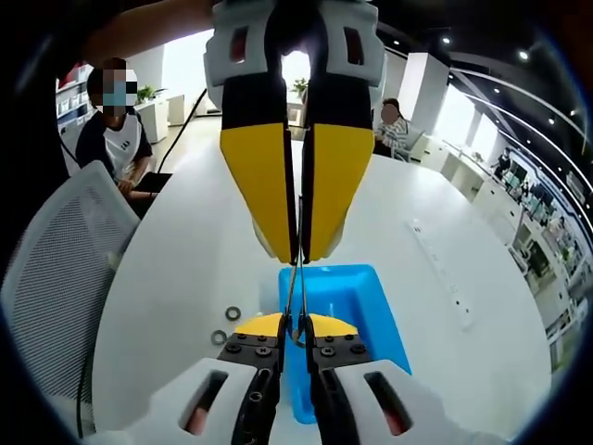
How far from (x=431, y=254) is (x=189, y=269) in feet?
1.49

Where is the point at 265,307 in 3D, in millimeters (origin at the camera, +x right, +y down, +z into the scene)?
(-40, 101, 228)

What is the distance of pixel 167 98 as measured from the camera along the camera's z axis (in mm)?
2542

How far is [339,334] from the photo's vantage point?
0.08 m

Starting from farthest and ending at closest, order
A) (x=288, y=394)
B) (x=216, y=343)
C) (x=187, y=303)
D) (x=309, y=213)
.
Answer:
(x=187, y=303) → (x=216, y=343) → (x=288, y=394) → (x=309, y=213)

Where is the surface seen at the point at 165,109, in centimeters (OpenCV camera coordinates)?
(-230.3, -203.6, 238.0)

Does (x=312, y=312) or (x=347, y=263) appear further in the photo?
(x=347, y=263)

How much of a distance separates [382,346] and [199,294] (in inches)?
9.25

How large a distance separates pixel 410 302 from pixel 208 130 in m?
3.73

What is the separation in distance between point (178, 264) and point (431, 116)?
4711 millimetres

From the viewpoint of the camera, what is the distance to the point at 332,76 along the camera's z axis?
0.175ft

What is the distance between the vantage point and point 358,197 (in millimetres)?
458

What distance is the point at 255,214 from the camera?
61 millimetres

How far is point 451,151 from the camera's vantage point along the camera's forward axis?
6.911 ft

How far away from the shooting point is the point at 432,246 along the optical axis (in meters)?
0.37

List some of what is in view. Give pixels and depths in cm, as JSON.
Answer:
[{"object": "container", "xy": [357, 298], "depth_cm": 24.8}]

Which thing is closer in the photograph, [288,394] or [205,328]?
[288,394]

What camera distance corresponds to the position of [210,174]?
43.9 centimetres
